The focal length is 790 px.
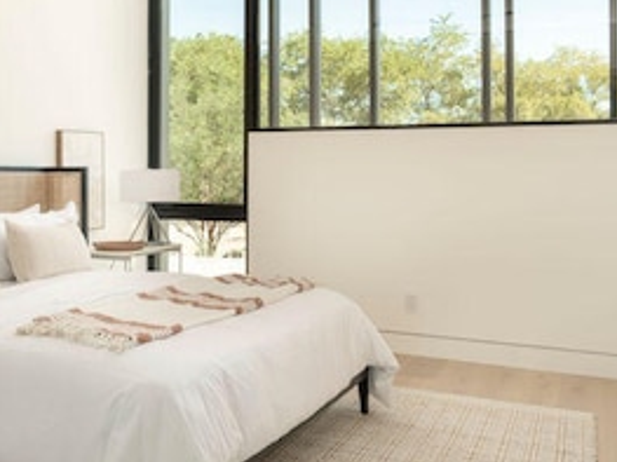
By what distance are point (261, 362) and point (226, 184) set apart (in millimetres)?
3294

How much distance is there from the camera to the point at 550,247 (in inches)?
201

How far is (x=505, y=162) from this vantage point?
16.9 feet

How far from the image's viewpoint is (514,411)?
13.9ft

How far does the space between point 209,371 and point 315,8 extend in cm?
376

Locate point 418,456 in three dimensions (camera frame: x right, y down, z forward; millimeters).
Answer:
(432, 938, 3538)

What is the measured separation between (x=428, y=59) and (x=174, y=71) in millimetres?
1999

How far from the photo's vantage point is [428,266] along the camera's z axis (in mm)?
5336

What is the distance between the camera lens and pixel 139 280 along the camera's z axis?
3.96 meters

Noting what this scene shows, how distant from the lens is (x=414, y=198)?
5.33 meters

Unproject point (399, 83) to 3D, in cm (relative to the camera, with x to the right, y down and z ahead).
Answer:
(59, -101, 548)

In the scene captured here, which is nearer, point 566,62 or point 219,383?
point 219,383

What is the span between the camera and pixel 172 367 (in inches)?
96.0

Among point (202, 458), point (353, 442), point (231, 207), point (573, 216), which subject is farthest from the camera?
point (231, 207)

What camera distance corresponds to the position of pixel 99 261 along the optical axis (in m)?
5.26

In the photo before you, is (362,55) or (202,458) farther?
(362,55)

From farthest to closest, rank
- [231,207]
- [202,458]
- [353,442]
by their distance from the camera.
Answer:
[231,207]
[353,442]
[202,458]

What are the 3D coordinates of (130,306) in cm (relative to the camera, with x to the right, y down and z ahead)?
(-77, 32, 333)

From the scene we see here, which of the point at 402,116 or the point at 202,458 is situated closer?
the point at 202,458

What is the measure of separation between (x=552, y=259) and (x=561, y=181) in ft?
1.52

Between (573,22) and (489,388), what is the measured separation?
7.45ft

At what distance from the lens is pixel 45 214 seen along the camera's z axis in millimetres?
4472

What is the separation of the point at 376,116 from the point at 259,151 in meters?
0.86
